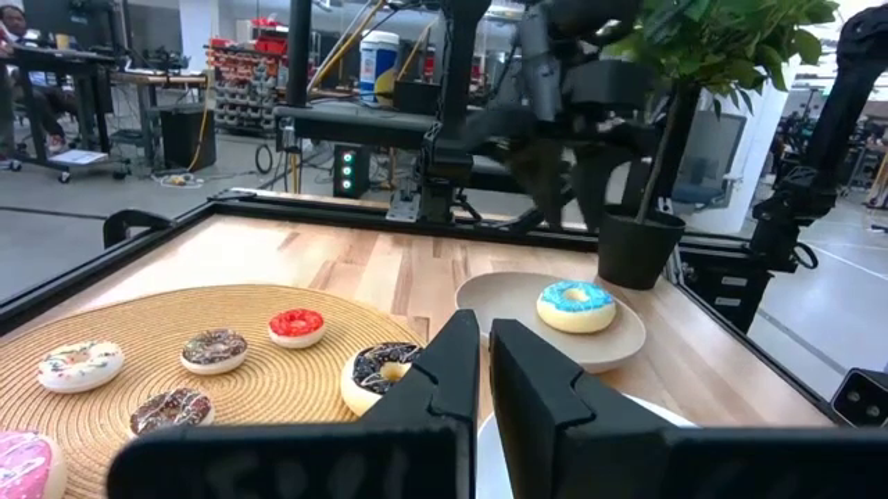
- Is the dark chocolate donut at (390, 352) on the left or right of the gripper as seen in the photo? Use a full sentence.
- Measured against the claw, the dark chocolate donut at (390, 352) lies left.
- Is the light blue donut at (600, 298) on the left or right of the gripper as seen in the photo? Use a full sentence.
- Measured against the claw, the light blue donut at (600, 298) lies right.
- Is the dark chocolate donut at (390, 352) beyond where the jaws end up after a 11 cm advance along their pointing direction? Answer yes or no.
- Yes
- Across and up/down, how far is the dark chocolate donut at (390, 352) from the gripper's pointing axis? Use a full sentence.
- In gripper coordinates, pointing the fingers straight at the dark chocolate donut at (390, 352) calls for a shift of 0.058 m to the left and 0.147 m down.
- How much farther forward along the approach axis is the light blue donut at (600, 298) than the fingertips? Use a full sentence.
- The along-axis distance from the fingertips to the light blue donut at (600, 298) works out to 0.356 m.
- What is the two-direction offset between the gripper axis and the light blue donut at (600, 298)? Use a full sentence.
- Aligning the claw with the light blue donut at (600, 298) in the gripper's frame takes 0.157 m to the right and 0.162 m down.
